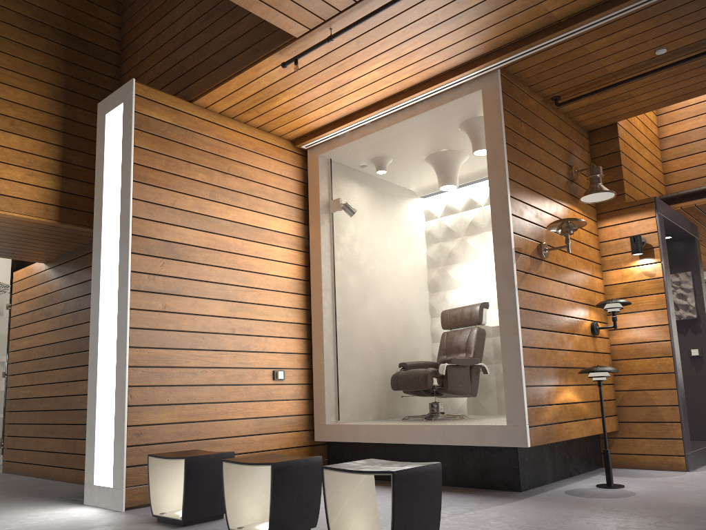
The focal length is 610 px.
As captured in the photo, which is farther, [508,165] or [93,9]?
[93,9]

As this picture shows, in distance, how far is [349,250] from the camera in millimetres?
5832

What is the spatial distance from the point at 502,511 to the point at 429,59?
3083 mm

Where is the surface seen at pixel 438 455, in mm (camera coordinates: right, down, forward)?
(662, 1230, 4711)

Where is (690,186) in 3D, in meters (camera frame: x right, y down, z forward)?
(3.54, -1.14, 6.40)

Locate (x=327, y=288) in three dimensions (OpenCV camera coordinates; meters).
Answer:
(-0.23, -0.07, 5.53)

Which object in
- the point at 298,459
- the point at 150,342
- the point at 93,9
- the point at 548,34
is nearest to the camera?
the point at 298,459

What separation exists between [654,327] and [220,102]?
407cm

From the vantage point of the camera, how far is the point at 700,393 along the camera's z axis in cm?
605

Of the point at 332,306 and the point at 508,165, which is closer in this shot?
the point at 508,165

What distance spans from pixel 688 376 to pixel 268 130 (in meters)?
4.76

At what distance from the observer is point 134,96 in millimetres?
4520

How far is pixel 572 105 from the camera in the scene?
5.19 m

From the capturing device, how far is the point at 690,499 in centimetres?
373

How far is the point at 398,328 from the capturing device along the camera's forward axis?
245 inches

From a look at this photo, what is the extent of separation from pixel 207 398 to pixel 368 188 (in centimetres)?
272

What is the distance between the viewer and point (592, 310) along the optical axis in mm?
5224

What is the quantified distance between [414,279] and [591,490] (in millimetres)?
2957

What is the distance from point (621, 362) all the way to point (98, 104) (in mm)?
4889

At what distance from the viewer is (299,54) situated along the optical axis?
4.15 metres

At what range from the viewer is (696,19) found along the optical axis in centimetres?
402

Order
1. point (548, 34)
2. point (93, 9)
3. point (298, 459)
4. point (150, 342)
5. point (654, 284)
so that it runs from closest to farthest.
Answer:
point (298, 459) → point (548, 34) → point (150, 342) → point (654, 284) → point (93, 9)

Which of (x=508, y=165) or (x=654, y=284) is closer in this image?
(x=508, y=165)
